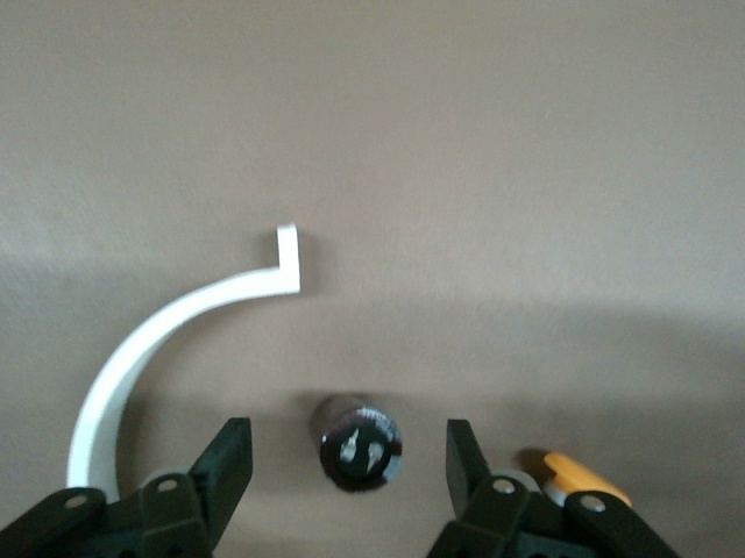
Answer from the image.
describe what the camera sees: A black two-finger gripper is over a greyish-beige surface with a curved white piece, a small dark cylinder and a partly hidden orange-yellow object.
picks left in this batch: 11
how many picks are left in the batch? 11 picks
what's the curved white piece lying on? a plain greyish-beige surface
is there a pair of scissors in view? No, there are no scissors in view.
